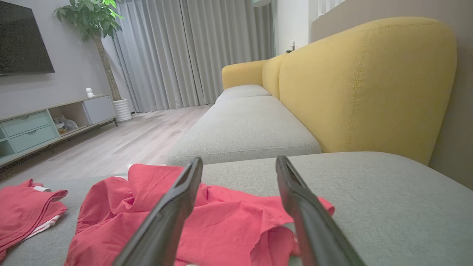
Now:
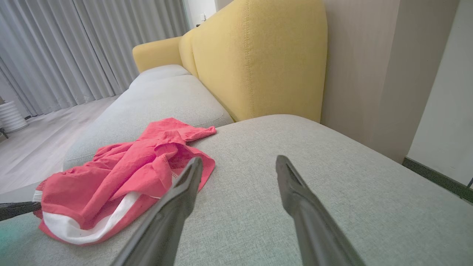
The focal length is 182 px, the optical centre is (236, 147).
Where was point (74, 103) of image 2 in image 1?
[167, 107]
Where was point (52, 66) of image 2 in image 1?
[158, 76]
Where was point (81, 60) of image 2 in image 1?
[180, 74]
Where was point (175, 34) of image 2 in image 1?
[260, 57]
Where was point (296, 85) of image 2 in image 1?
[407, 123]
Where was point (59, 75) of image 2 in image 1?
[162, 84]
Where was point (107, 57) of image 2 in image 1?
[200, 73]
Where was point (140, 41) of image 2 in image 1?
[229, 61]
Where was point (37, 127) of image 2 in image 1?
[138, 122]
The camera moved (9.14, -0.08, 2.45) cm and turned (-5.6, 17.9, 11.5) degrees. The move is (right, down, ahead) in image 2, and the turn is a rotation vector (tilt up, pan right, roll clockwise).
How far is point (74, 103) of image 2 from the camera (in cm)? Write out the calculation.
In image 1: (167, 107)
Lens distortion: too large to triangulate
Depth ≈ 300.1 cm
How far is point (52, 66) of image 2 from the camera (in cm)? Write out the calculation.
In image 1: (158, 76)
Lens distortion: too large to triangulate
Depth ≈ 269.3 cm
